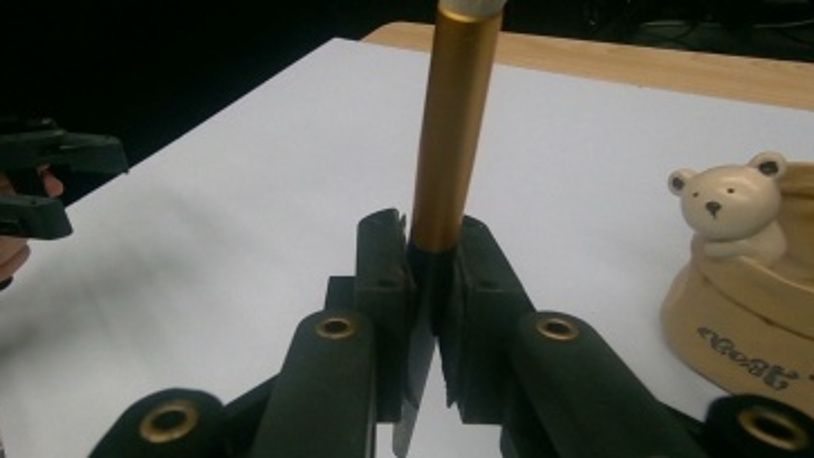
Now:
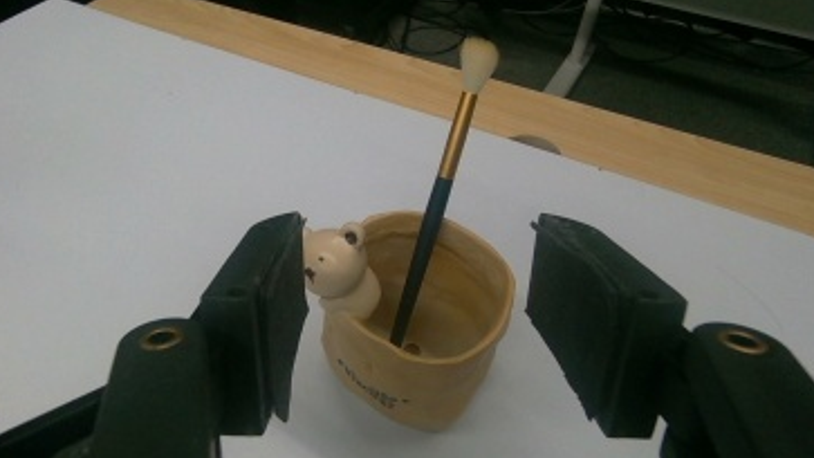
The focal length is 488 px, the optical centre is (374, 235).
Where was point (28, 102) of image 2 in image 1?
[325, 116]
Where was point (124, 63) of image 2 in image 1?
[400, 81]
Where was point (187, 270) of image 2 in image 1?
hidden
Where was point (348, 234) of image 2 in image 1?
[764, 165]
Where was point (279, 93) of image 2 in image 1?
[553, 93]
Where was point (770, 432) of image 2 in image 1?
on the gripper
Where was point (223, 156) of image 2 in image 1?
[505, 150]
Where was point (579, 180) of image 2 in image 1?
out of view
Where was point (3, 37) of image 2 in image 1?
[301, 71]
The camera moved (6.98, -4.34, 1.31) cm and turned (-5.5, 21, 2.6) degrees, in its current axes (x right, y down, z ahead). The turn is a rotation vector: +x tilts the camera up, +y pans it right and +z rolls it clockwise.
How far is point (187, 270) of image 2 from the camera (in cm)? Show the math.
In image 1: hidden, so can't triangulate
Depth by eye ≈ 29.7 cm
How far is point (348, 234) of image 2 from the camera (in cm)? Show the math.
In image 1: (764, 165)
Lens distortion: small
With the camera's turn undone = (764, 165) rotated by (5.5, -21, -2.6) degrees = (529, 122)
Shift in x = 529 − 348 = 181 px
Pixels from centre = 529 − 374 = 155 px
Depth = (focal length × move right − pixels from centre × move ahead) / shift = (488 × 6.98 − 155 × 1.31) / 181 = (3406.24 − 203.05) / 181 = 3203.19 / 181 = 17.7 cm
